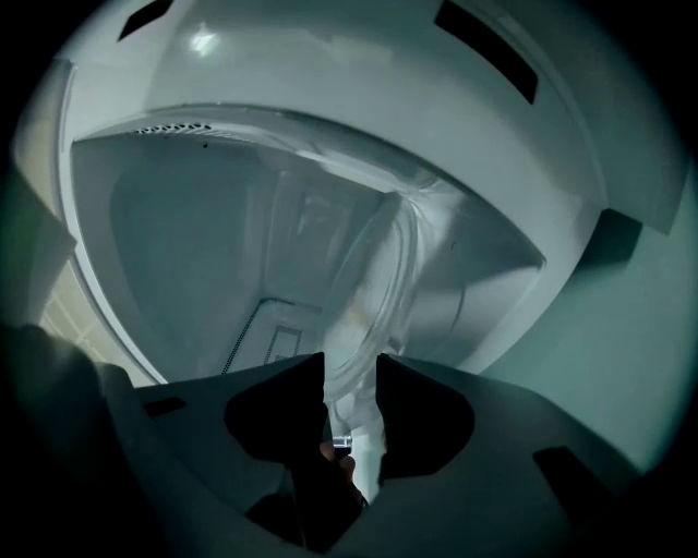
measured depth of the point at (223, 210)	17.8 cm
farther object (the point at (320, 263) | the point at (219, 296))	The point at (320, 263)
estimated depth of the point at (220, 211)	17.5 cm
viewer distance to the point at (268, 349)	27.4 cm
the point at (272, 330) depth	30.6 cm
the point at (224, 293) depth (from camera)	22.5 cm
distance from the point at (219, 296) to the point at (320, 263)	18.9 cm
